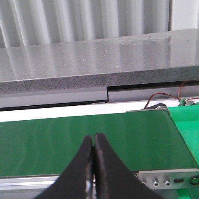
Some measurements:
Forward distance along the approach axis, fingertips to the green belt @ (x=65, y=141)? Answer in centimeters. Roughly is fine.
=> 19 centimeters
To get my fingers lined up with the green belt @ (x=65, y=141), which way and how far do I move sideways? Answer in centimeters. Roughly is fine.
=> left 5 centimeters
